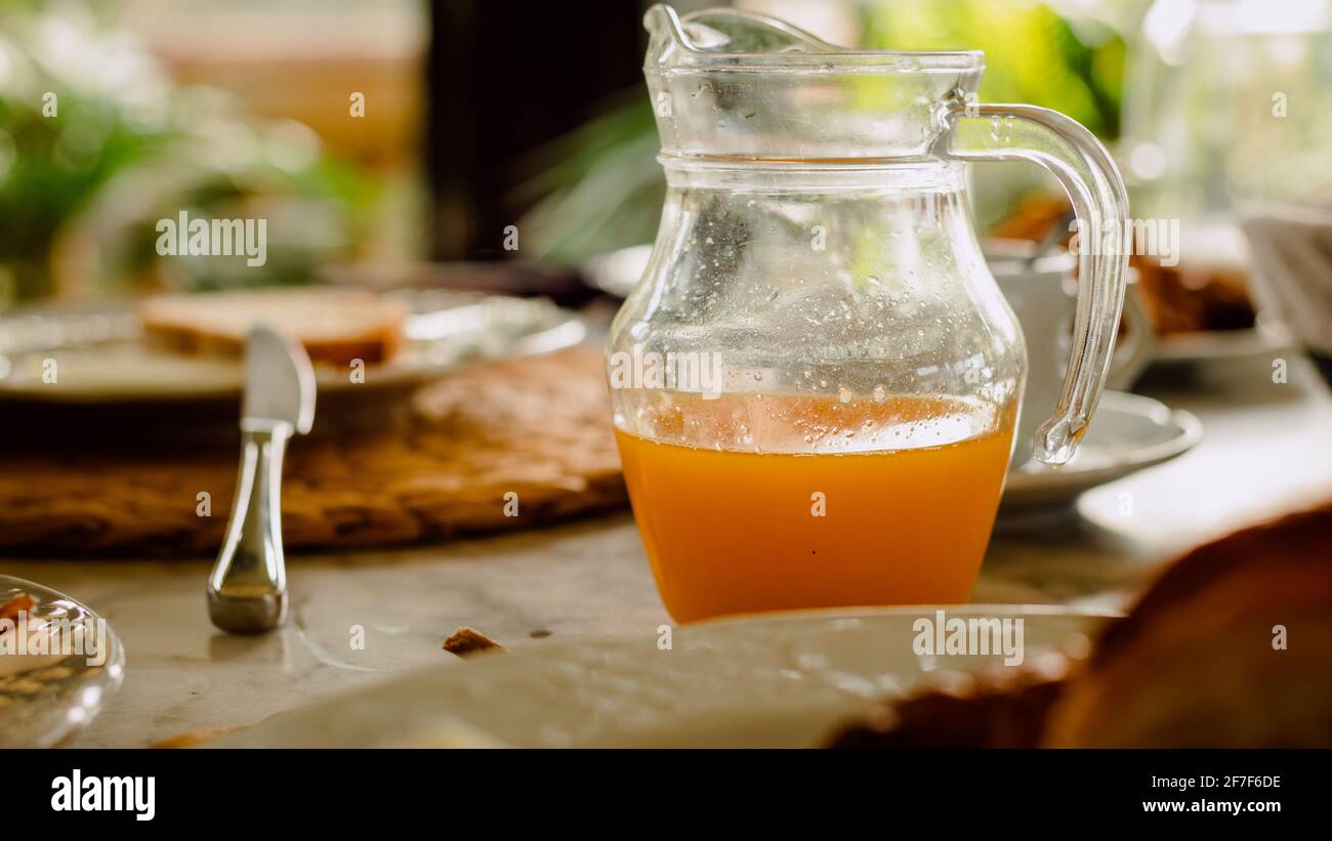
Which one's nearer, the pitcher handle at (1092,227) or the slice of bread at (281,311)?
The pitcher handle.

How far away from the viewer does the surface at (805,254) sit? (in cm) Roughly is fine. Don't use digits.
Fifty-nine centimetres.

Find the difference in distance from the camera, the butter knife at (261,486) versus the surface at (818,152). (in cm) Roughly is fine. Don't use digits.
Nine centimetres.

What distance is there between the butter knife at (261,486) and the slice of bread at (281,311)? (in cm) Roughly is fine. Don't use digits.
Thirty-five centimetres.

